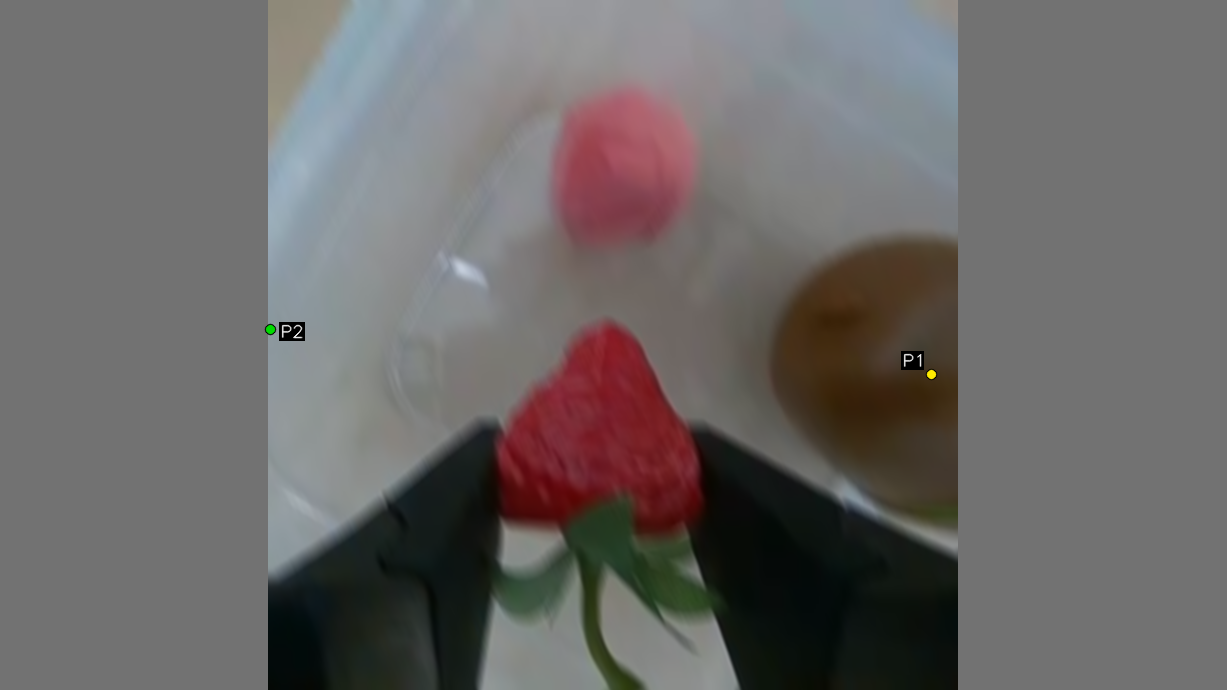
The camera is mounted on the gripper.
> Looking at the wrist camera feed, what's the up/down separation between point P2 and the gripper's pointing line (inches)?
0.5in up.
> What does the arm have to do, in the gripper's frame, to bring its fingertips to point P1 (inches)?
2.1in right, 0.7in up, 0.1in back.
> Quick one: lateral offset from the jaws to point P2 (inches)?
2.9in left.
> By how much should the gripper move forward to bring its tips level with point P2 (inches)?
1.6in.
